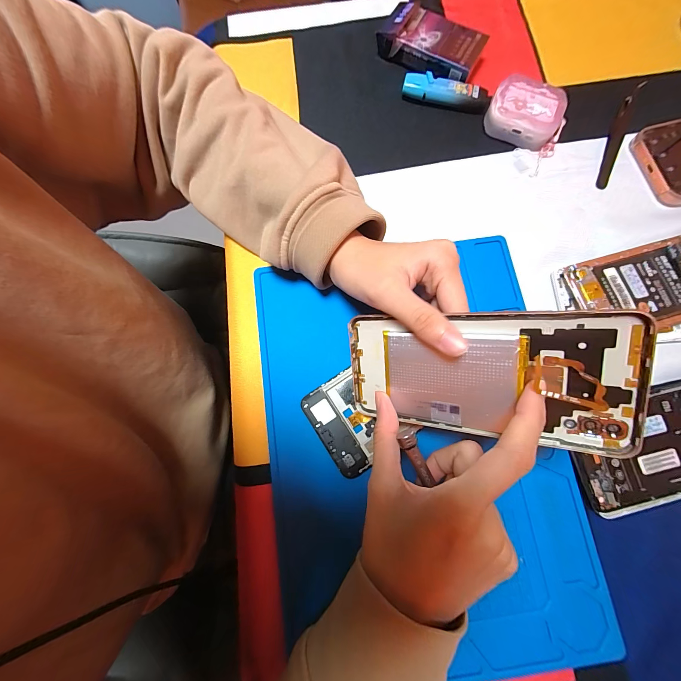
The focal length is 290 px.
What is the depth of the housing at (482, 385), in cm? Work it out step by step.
Edge pixels: (353, 385), (650, 385)
True span: about 17.8 cm
Span in pixels = 650 - 353 = 297 px
Distance from the camera = focal length * true span / span in pixels = 290 * 17.8 / 297 = 17.4 cm
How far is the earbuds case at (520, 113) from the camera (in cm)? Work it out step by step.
Edge pixels: (490, 101), (561, 126)
True span: about 7.3 cm
Span in pixels = sqrt((561 - 490)^2 + (126 - 101)^2) = 75 px
Distance from the camera = focal length * true span / span in pixels = 290 * 7.3 / 75 = 28.2 cm
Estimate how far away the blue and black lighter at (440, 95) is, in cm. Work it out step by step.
Edge pixels: (403, 82), (490, 100)
True span: about 8.9 cm
Span in pixels = sqrt((490 - 403)^2 + (100 - 82)^2) = 89 px
Distance from the camera = focal length * true span / span in pixels = 290 * 8.9 / 89 = 29.0 cm
